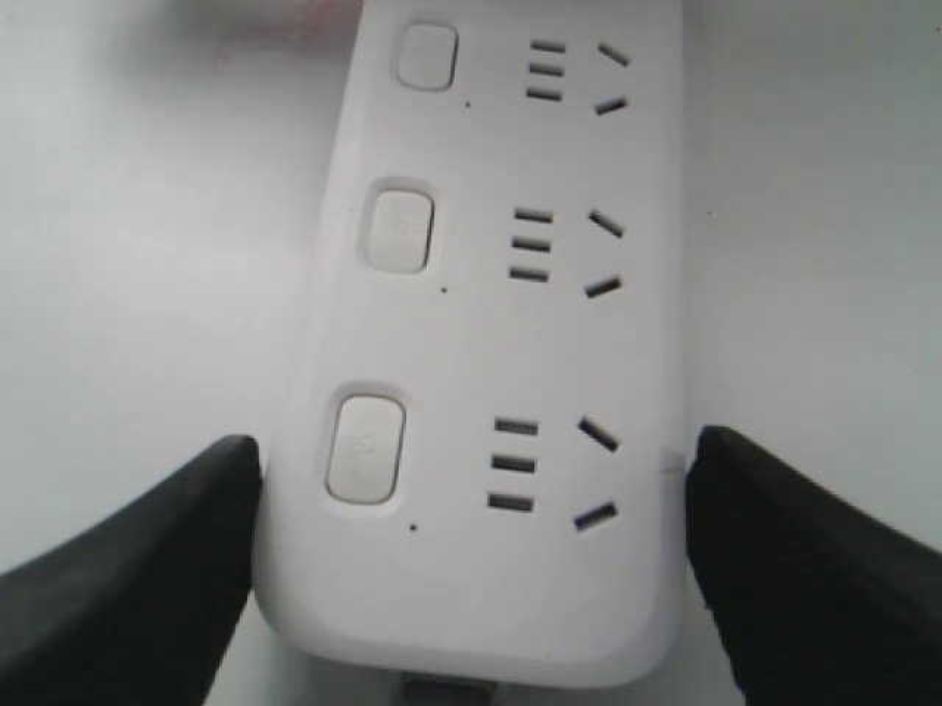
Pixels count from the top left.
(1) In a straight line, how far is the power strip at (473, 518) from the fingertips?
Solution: 0.013 m
